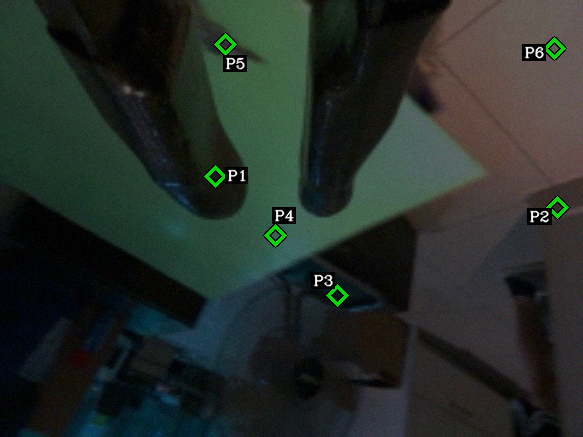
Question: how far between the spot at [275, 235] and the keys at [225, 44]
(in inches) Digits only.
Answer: 10

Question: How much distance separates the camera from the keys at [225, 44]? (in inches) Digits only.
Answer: 11

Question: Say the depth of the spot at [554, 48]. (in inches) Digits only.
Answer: 28

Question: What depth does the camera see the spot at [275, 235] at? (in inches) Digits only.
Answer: 19

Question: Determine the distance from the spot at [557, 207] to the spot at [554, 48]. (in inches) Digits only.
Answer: 15

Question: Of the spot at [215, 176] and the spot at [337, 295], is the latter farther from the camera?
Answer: Yes

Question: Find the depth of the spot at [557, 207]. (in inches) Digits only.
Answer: 36

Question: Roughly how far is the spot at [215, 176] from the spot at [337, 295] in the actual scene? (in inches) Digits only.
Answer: 41

